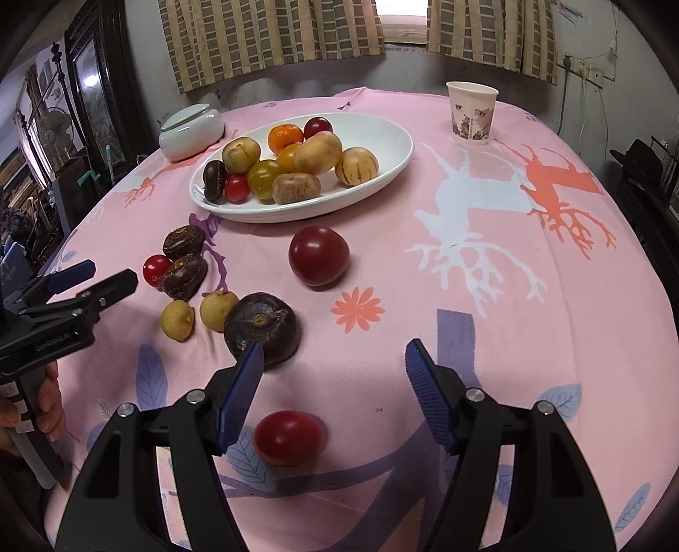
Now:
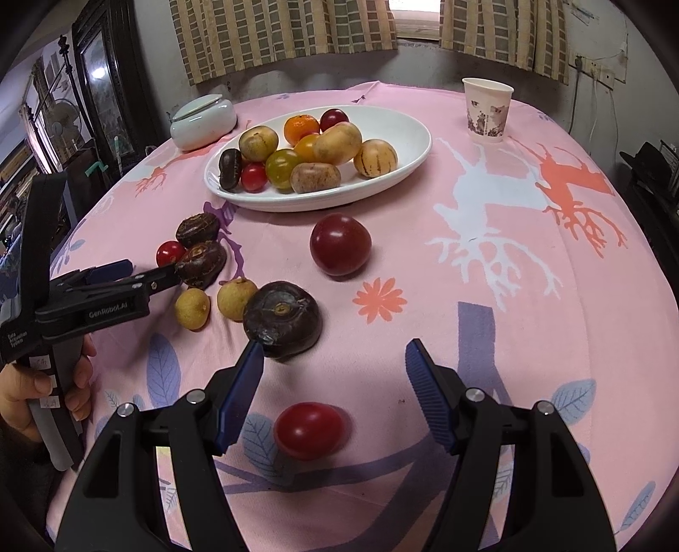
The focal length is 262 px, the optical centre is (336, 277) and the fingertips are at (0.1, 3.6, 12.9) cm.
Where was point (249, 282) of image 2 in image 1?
[230, 294]
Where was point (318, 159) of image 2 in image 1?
[298, 169]
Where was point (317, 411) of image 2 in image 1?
[295, 419]
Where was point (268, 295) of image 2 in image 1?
[247, 307]
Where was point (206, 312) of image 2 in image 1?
[190, 323]
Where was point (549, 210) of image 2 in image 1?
[534, 212]
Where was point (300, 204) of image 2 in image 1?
[281, 215]
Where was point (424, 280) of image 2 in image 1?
[403, 288]
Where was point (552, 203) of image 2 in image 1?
[537, 205]
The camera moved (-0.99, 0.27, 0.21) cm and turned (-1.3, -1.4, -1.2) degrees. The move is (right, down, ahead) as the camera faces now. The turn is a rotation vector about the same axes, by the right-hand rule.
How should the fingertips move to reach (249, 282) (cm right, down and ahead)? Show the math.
In image 1: (230, 294)
Lens distortion: too large to triangulate
Depth ≈ 16.2 cm
Right of the camera ≈ -5.6 cm
Down from the camera ≈ 0.3 cm
Offset = (right, down, depth) − fingertips = (-5.6, 0.3, 16.2) − (0.1, 3.6, 12.9) = (-5.7, -3.3, 3.3) cm
Between the fingers? no
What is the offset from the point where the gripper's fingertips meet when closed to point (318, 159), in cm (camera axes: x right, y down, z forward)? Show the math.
In image 1: (298, 169)
Lens distortion: too large to triangulate
Depth ≈ 21.1 cm
Right of the camera ≈ -1.5 cm
Down from the camera ≈ -10.3 cm
Offset = (right, down, depth) − fingertips = (-1.5, -10.3, 21.1) − (0.1, 3.6, 12.9) = (-1.6, -13.9, 8.2) cm
Between the fingers? no
